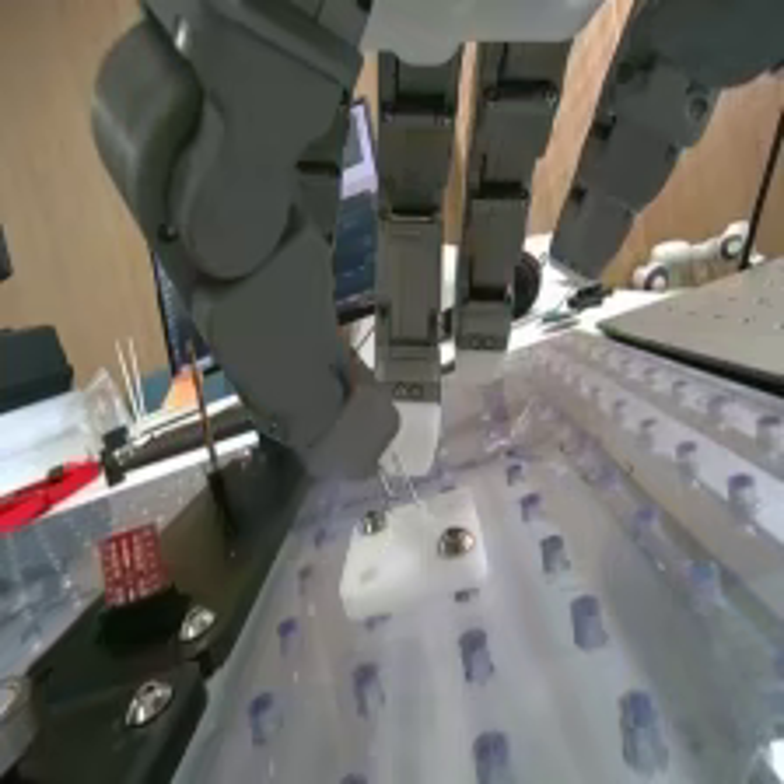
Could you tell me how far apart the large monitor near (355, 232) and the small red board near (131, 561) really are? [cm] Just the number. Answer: 86.1
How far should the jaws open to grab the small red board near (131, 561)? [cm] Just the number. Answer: 1.8
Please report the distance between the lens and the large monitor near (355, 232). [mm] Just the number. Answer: 964
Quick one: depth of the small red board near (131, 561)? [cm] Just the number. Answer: 14.9
